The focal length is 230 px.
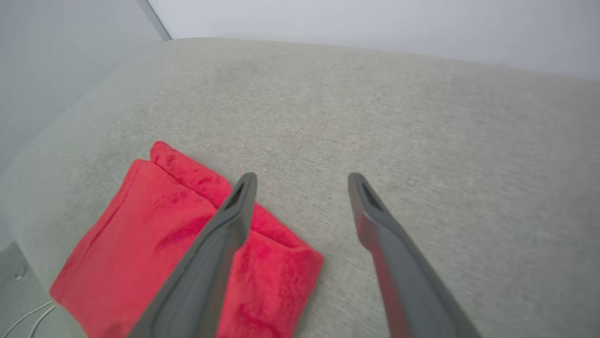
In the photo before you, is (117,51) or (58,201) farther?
(117,51)

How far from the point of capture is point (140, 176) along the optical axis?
0.755ft

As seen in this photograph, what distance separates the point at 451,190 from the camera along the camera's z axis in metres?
0.192

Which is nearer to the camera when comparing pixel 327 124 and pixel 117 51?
pixel 327 124

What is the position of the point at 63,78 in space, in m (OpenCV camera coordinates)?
(-0.736, -0.274, 0.680)

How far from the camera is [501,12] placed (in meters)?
0.370

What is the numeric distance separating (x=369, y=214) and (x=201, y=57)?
0.484m

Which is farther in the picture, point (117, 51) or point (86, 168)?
point (117, 51)

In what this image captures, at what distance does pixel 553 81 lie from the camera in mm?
252

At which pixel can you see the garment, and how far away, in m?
(155, 234), 0.194 m

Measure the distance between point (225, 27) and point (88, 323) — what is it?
2.559 ft

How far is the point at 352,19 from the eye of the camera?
502 mm

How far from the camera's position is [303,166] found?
235 millimetres

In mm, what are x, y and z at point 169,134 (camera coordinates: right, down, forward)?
(-175, -44, 310)

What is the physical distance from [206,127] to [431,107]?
27.2cm

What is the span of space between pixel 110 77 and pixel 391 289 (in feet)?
2.135

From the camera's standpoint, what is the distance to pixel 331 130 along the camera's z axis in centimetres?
25.6

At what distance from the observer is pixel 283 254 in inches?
6.31
